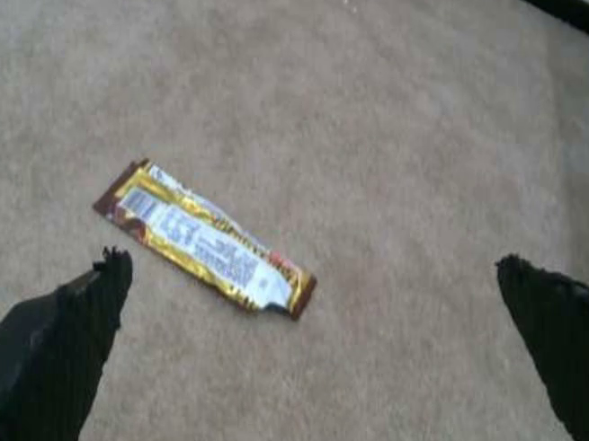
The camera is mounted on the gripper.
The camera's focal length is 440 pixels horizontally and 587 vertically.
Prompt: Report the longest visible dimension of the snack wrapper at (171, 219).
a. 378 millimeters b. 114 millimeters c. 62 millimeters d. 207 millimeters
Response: d

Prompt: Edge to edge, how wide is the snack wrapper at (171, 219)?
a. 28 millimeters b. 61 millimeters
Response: b

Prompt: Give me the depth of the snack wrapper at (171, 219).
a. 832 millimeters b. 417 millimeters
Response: b

